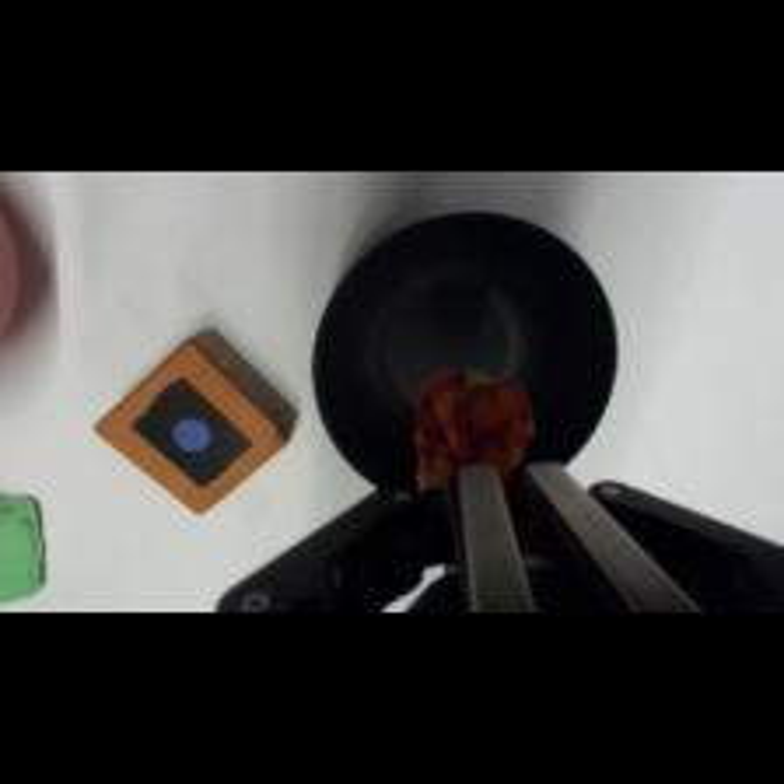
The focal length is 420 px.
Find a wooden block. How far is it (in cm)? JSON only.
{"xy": [204, 421], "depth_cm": 26.5}
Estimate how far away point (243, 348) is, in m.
0.29
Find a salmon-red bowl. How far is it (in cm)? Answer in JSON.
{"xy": [8, 264], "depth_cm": 23.8}
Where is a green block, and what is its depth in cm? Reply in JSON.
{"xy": [19, 519], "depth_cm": 30.4}
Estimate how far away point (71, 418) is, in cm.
29.7
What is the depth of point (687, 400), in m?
0.32
